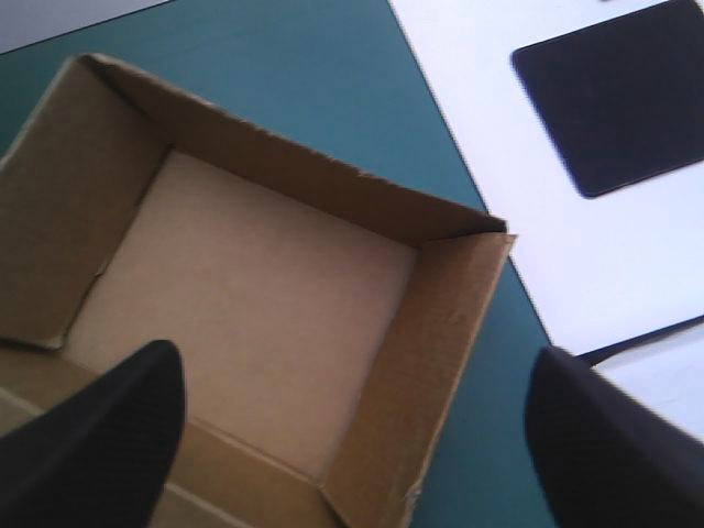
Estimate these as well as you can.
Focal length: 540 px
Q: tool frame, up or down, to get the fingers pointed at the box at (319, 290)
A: Down.
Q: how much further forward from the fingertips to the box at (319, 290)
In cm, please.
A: ~26.0 centimetres.
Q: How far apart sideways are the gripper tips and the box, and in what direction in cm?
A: Left: 2.5 centimetres.
